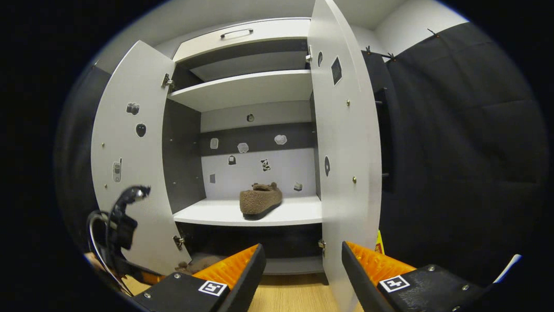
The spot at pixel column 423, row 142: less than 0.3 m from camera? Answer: no
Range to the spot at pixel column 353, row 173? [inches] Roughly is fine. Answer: 7 in
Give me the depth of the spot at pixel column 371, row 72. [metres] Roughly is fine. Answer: 0.88 m
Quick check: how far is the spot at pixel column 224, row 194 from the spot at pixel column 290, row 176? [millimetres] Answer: 326 mm
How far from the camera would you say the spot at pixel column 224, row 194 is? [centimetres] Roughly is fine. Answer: 73 cm
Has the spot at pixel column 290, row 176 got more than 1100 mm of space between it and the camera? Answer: no
